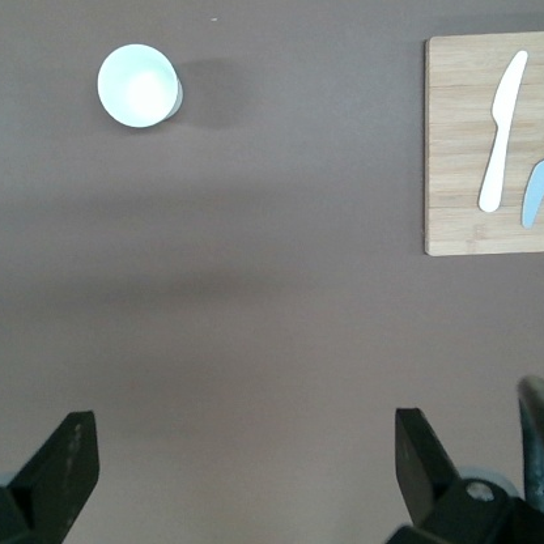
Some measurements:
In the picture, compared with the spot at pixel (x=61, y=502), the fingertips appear higher.
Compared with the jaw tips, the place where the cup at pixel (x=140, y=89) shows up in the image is higher.
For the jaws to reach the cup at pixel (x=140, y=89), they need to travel 12 cm to the left, 16 cm up and 36 cm forward.
